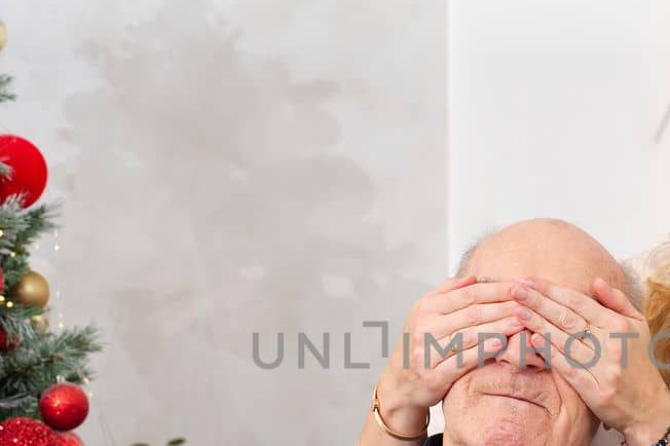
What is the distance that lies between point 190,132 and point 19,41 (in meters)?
0.59

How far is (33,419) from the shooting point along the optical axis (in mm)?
2615

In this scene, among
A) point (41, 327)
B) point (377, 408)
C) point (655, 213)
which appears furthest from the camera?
point (655, 213)

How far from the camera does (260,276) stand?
4.31 metres

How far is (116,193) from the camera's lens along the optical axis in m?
4.07

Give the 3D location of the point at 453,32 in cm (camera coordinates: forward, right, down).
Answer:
(473, 45, -71)

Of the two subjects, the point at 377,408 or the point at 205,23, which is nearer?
the point at 377,408

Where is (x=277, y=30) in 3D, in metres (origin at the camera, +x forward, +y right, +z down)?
(4.41, -0.19, -0.66)

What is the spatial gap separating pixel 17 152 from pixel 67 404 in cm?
56

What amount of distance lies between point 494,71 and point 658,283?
7.77 feet

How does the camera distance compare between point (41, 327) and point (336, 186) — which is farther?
point (336, 186)

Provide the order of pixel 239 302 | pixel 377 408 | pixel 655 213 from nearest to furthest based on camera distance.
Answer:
pixel 377 408 → pixel 655 213 → pixel 239 302

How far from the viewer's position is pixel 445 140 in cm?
472

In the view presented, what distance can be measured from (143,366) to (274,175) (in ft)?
2.62

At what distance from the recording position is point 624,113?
3.76 meters

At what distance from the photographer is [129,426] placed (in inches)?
159

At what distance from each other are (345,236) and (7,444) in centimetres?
210

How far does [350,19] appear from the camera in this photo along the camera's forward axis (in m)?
4.56

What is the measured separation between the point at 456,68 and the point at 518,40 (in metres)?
0.47

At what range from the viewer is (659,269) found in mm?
2179

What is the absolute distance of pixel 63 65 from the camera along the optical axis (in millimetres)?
4015

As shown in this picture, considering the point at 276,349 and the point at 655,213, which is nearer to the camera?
the point at 655,213

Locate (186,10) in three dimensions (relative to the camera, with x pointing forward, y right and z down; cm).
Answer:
(424, -48, -69)
